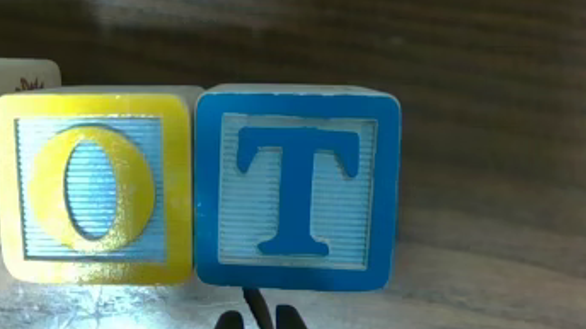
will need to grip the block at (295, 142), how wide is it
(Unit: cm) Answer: About 3.0 cm
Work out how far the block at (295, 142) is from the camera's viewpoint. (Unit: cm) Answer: About 8.1 cm
